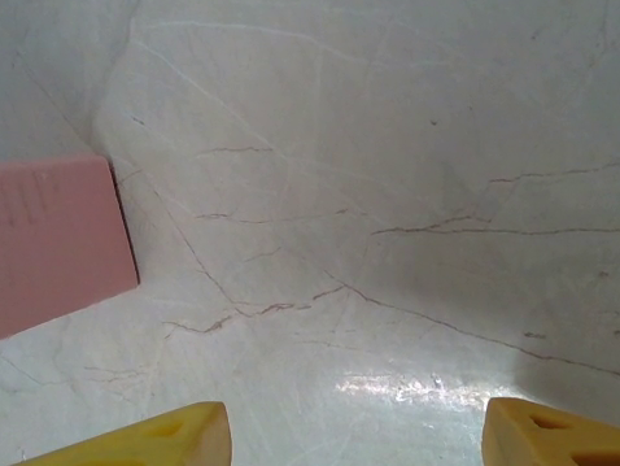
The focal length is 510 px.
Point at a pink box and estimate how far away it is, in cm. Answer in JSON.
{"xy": [34, 248], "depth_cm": 13.1}
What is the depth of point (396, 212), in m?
0.107
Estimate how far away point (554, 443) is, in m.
0.071
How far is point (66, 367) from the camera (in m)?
0.191
